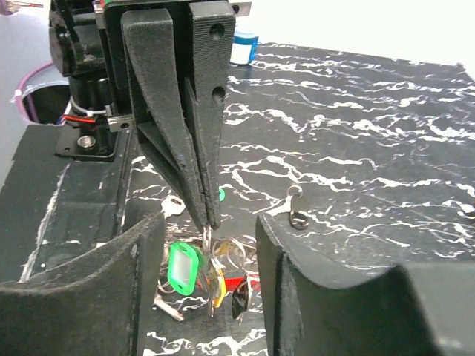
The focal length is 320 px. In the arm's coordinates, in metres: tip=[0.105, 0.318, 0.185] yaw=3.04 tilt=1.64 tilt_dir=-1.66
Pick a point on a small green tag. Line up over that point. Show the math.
Small green tag: at (184, 263)
Where the gripper would land: (184, 340)
Gap right in the picture ≈ -0.008 m
Gap up in the picture ≈ 0.017 m
Picture right, in the arm's axes = (cos(yaw), sin(yaw)) = (cos(3.04), sin(3.04)) = (-0.995, 0.101)
Picture up, in the arm's axes = (-sin(yaw), cos(yaw)) = (-0.101, -0.995)
Move = gap right × picture right + gap up × picture up = -0.008 × (-0.995, 0.101) + 0.017 × (-0.101, -0.995) = (0.006, -0.018) m
New position = tip + move = (0.105, 0.318) + (0.006, -0.018) = (0.111, 0.300) m
Length of the move = √(0.006² + (-0.018)²) = 0.019 m
Lined up already (within 0.02 m)? 0.019 < 0.02, so yes
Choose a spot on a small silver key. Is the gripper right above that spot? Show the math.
Small silver key: at (177, 317)
Where the gripper would land: (184, 340)
Gap right in the picture ≈ -0.007 m
Gap up in the picture ≈ 0.019 m
Picture right, in the arm's axes = (cos(yaw), sin(yaw)) = (cos(3.04), sin(3.04)) = (-0.995, 0.101)
Picture up, in the arm's axes = (-sin(yaw), cos(yaw)) = (-0.101, -0.995)
Move = gap right × picture right + gap up × picture up = -0.007 × (-0.995, 0.101) + 0.019 × (-0.101, -0.995) = (0.005, -0.020) m
New position = tip + move = (0.105, 0.318) + (0.005, -0.020) = (0.110, 0.298) m
Length of the move = √(0.005² + (-0.020)²) = 0.021 m
Lined up (within 0.02 m)? 0.021 ≥ 0.02, so no
